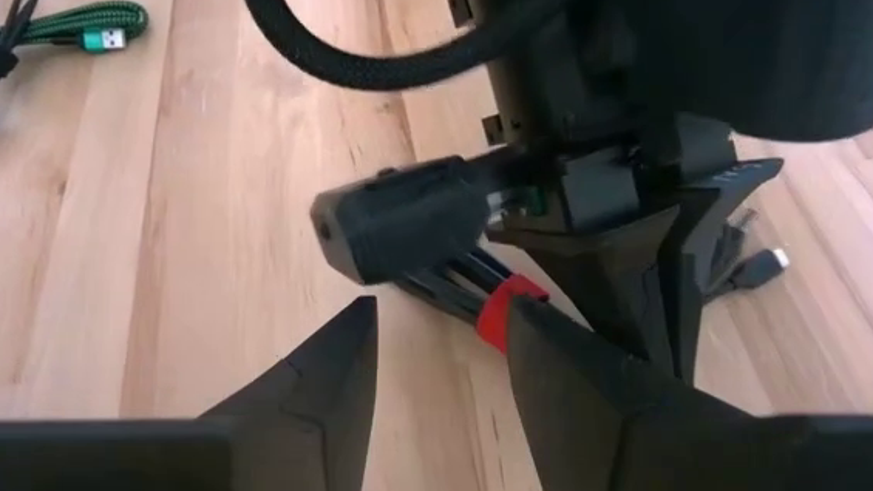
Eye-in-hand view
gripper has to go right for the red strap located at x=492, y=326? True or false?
True.
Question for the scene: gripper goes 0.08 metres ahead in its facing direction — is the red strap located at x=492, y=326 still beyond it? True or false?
False.
